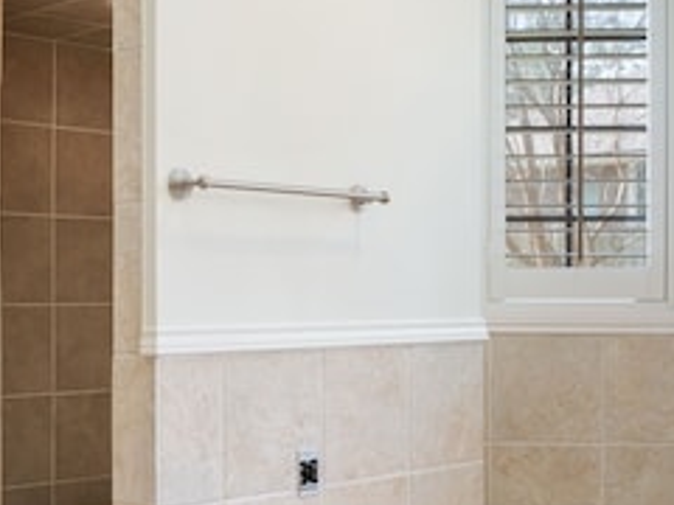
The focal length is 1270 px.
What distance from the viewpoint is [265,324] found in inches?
110

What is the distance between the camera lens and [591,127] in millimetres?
4024

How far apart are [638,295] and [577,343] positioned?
9.5 inches

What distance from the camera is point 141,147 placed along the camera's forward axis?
2609 millimetres

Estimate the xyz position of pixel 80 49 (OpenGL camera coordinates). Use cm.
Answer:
(-84, 66, -413)

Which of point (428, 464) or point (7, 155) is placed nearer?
point (428, 464)

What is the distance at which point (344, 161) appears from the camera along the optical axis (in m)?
3.04

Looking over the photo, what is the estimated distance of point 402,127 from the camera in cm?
320

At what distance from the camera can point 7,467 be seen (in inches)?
153

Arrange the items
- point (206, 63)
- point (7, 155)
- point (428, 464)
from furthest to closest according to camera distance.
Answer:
1. point (7, 155)
2. point (428, 464)
3. point (206, 63)

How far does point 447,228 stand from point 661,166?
3.33 feet

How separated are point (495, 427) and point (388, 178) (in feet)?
3.78

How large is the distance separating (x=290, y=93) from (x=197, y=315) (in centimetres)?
57

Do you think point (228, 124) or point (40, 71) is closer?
point (228, 124)

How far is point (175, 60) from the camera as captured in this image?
264cm

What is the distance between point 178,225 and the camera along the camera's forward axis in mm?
2627

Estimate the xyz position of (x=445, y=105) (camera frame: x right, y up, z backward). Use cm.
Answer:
(27, 37, -334)

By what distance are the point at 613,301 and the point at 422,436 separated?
1054 millimetres

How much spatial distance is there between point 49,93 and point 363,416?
1.66m

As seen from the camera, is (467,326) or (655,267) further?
(655,267)

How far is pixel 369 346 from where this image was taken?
3076mm

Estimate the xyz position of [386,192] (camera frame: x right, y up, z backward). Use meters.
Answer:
(0.11, 0.14, -3.15)

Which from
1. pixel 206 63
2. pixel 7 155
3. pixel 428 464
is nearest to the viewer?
pixel 206 63
